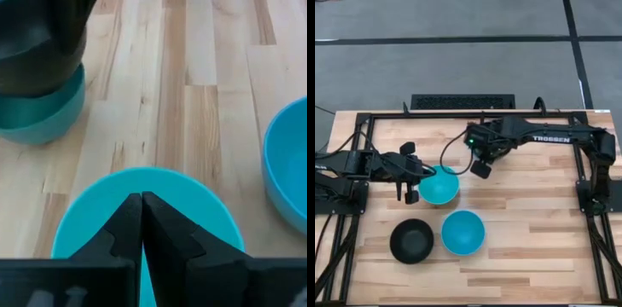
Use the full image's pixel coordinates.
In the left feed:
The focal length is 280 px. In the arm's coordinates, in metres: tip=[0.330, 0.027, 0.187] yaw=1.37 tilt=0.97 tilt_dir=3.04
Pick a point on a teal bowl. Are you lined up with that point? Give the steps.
Teal bowl: at (30, 115)
Going straight down, the gripper lands at: (154, 289)
Gap right in the image ≈ -0.154 m
Gap up in the image ≈ 0.223 m
Image right, in the arm's axes = (cos(yaw), sin(yaw)) = (cos(1.37), sin(1.37)) = (0.199, 0.980)
Image up, in the arm's axes = (-sin(yaw), cos(yaw)) = (-0.980, 0.199)
Move = gap right * image right + gap up * image up = -0.154 * (0.199, 0.980) + 0.223 * (-0.980, 0.199) = (-0.249, -0.107) m
New position = tip + move = (0.330, 0.027) + (-0.249, -0.107) = (0.081, -0.080) m
Distance to move = sqrt((-0.249)^2 + (-0.107)^2) = 0.271 m
Lined up (within 0.02 m)? 0.271 >= 0.02, so no
